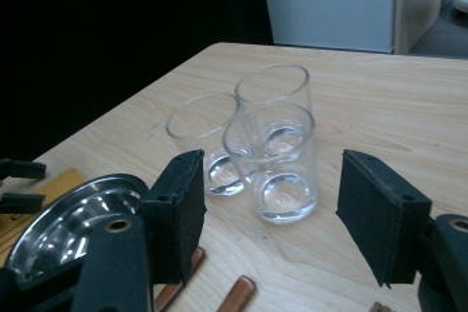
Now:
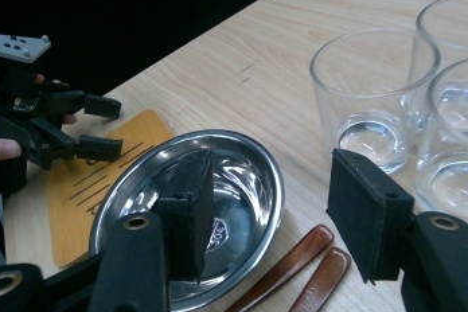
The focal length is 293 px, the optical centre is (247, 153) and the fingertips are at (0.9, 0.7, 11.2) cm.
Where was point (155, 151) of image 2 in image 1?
[64, 197]
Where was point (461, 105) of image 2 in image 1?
[286, 137]
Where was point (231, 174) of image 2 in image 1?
[128, 205]
